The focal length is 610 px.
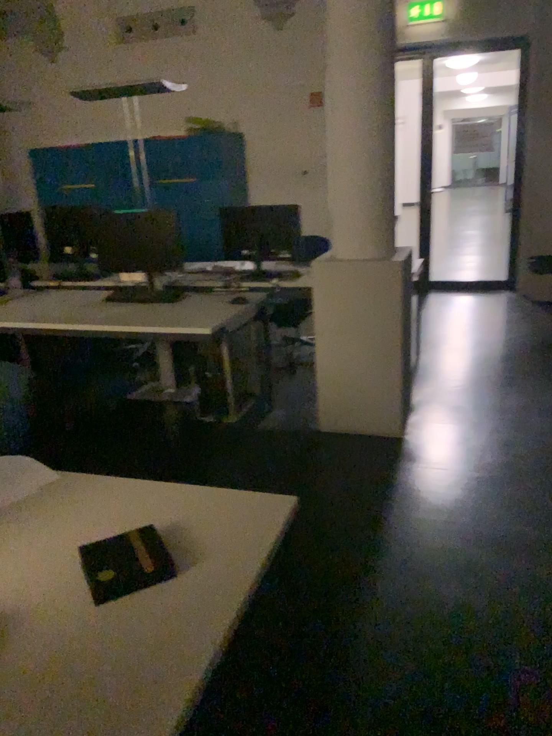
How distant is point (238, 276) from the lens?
4.00 meters

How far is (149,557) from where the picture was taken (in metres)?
1.16

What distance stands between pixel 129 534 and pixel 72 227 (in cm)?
378

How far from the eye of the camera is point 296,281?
153 inches

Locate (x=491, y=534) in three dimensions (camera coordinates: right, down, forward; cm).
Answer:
(86, 69, 243)

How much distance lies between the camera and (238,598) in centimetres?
109

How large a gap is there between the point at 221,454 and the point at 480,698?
1.83 meters

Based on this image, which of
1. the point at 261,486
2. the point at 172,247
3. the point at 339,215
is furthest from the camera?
the point at 172,247

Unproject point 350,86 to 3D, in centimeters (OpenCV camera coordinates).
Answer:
(36, -129, 290)

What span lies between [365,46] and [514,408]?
212cm

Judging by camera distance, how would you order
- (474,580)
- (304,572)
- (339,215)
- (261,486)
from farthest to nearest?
(339,215) → (261,486) → (474,580) → (304,572)

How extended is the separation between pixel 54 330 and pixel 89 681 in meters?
2.52

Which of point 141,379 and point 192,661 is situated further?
point 141,379

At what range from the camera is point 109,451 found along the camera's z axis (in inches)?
133

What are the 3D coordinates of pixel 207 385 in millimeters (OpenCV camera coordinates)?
(-370, 138, 3354)

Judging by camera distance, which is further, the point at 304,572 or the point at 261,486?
the point at 261,486

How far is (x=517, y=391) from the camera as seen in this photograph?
12.5ft

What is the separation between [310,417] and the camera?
362 centimetres

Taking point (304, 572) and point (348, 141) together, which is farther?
point (348, 141)

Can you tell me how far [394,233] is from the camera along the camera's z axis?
3240 mm

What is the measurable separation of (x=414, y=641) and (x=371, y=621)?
6.0 inches

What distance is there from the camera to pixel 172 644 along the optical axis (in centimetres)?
99

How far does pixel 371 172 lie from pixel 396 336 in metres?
0.83
